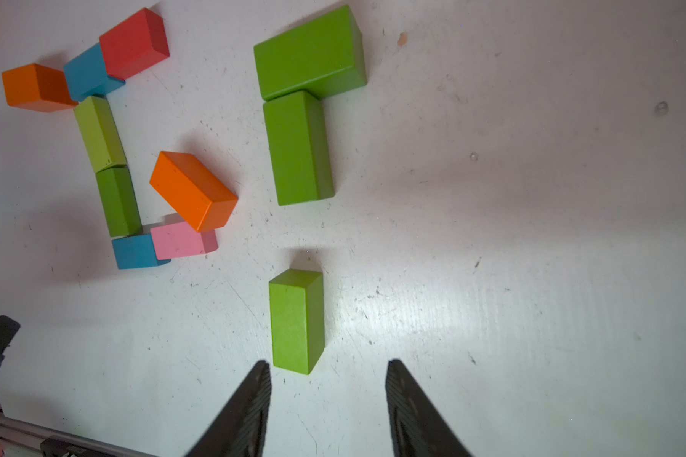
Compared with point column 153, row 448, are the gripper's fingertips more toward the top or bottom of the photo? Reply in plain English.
The gripper's fingertips are nearer the top of the photo than point column 153, row 448.
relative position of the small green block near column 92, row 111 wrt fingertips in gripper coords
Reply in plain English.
The move is 8.8 inches to the left, 2.8 inches up and 7.6 inches forward.
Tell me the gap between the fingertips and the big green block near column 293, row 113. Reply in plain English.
5.1 inches from the fingertips.
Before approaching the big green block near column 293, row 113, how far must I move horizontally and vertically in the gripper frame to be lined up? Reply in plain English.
To center the big green block near column 293, row 113 on the tool axis, the gripper moves 0.9 inches to the left and 3.0 inches up.
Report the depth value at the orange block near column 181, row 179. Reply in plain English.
About 7.6 inches from the camera.
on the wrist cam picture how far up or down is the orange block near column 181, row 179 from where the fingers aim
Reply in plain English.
Target offset 1.3 inches up.
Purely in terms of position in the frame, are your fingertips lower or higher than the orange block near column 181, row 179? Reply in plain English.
The fingertips are lower in the frame.
